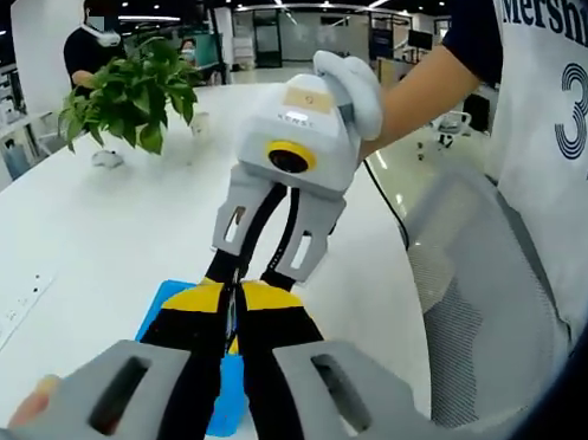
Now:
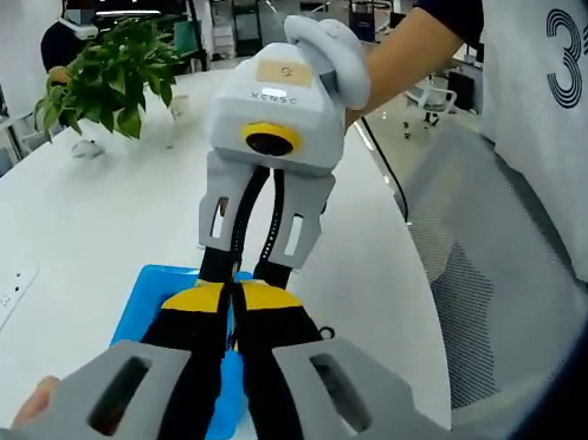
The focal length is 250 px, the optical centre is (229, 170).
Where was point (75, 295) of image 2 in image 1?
[93, 300]
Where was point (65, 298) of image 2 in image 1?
[84, 302]
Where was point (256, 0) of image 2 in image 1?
[276, 12]
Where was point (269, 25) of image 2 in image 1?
[289, 37]
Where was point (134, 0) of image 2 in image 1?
[156, 7]
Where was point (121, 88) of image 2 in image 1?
[144, 107]
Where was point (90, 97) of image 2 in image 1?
[113, 110]
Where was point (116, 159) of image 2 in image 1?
[136, 171]
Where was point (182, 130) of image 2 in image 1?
[202, 147]
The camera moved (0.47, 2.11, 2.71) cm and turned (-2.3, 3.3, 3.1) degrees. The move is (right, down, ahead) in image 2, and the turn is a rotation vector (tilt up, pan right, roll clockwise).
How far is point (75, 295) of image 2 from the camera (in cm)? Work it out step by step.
Same point in image 1: (93, 300)
Lens distortion: too large to triangulate
Depth by eye: about 26.7 cm
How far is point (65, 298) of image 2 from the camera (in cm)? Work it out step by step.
Same point in image 1: (84, 302)
Lens distortion: too large to triangulate
Depth by eye: about 26.1 cm
